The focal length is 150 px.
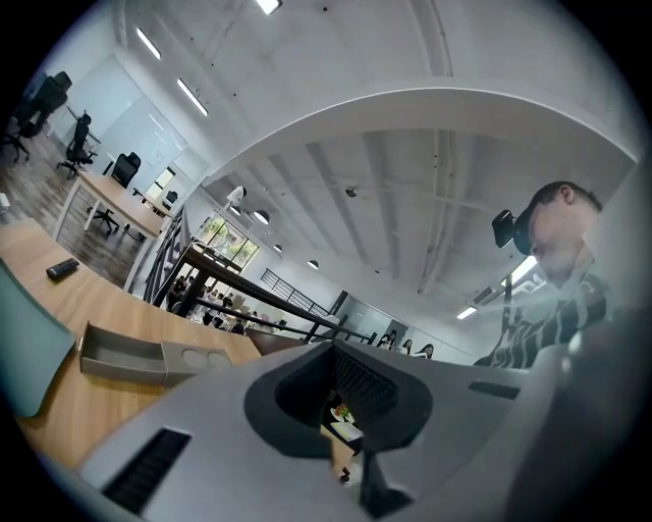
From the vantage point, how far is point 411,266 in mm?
4524

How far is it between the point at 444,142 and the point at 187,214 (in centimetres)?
811.7

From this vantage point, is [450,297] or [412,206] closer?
[412,206]

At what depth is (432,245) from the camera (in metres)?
2.834

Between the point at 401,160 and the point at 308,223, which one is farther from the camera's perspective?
the point at 308,223

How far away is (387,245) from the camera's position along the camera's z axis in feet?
13.510

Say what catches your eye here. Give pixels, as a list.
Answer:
- remote [63,268]
- box [153,356]

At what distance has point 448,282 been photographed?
363.0 cm

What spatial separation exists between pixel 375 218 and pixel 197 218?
709.5 cm

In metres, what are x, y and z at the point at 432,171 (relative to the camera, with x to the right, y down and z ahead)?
(1.566, -1.384, 1.857)

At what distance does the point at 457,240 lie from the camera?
2.382 m

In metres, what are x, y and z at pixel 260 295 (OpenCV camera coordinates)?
(-0.485, 0.227, 1.030)

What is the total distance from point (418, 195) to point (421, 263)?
2.341 metres

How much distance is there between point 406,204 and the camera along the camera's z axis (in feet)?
8.952

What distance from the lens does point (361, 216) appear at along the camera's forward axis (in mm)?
4040

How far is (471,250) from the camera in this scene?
233.8cm

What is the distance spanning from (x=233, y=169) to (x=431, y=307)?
22.884ft

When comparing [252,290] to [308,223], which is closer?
[252,290]
